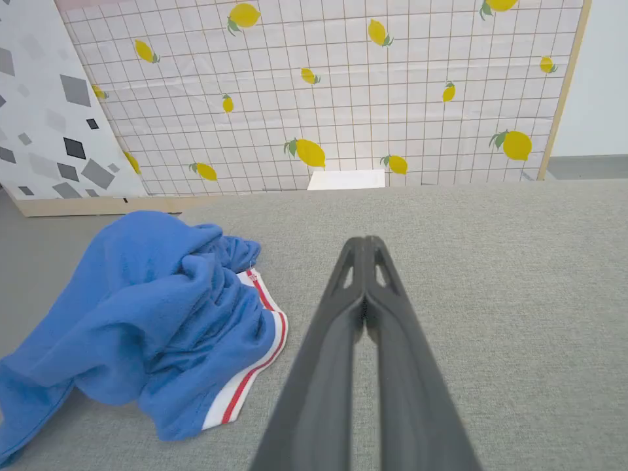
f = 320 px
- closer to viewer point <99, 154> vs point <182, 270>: point <182, 270>
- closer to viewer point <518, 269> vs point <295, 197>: point <518, 269>
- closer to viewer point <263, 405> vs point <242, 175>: point <263, 405>
